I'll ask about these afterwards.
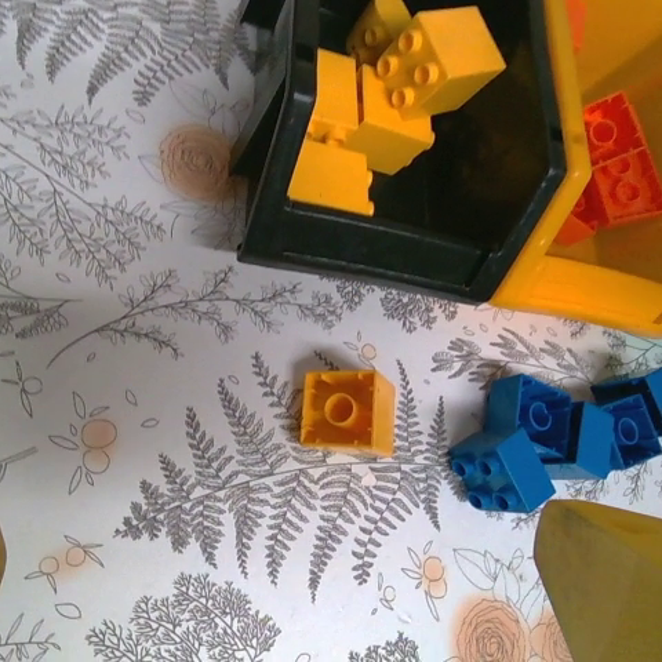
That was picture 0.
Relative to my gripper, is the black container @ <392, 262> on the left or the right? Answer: right
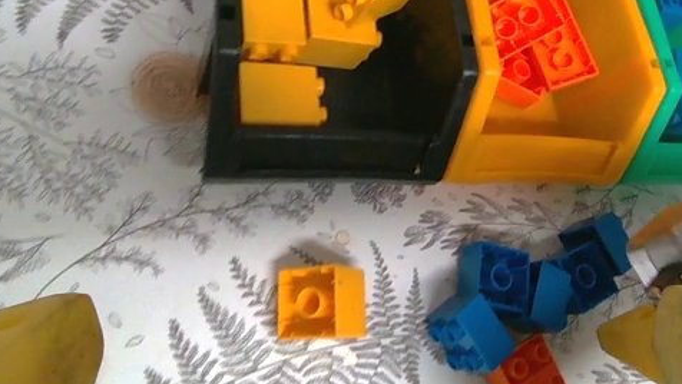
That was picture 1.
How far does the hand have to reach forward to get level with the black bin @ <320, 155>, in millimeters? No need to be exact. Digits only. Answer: 156
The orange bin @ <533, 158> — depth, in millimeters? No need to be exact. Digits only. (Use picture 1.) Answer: 303
